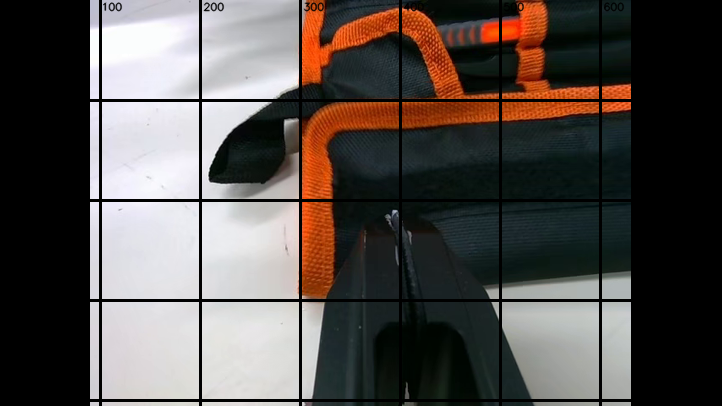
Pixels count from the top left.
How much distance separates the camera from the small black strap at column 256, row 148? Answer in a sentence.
The camera is separated from the small black strap at column 256, row 148 by 12.0cm.
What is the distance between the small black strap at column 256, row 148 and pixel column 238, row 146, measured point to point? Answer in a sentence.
The actual distance between the small black strap at column 256, row 148 and pixel column 238, row 146 is close to 0.6cm.
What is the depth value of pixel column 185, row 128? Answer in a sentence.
The z-distance from the camera to pixel column 185, row 128 is 14.3cm.
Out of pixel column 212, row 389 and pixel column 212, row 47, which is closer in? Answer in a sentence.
Of pixel column 212, row 389 and pixel column 212, row 47, the one in front from the camera's view is pixel column 212, row 389.
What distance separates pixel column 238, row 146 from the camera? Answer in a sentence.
From where the picture was taken, pixel column 238, row 146 is about 11.7cm away.
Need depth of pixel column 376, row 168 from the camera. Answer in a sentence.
Relative to the camera, pixel column 376, row 168 sits at a depth of 10.1cm.
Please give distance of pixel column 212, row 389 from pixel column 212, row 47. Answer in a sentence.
The estimated distance from pixel column 212, row 47 to pixel column 212, row 389 is 16.6cm.
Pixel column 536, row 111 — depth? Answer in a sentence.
From the look of it, pixel column 536, row 111 is 10.8cm from the camera.
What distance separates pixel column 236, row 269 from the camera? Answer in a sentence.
In this image, the depth of pixel column 236, row 269 is roughly 10.4cm.
